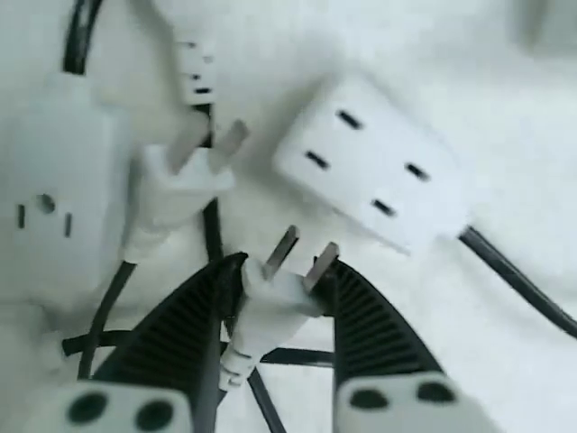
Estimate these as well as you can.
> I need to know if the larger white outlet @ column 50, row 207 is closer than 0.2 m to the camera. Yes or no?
Yes
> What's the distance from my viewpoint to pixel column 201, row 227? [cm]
13.0
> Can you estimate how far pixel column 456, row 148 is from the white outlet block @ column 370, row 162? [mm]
34
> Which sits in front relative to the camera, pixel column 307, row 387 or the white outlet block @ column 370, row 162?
white outlet block @ column 370, row 162
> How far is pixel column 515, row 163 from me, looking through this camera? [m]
0.120
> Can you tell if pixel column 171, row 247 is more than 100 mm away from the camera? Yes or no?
Yes
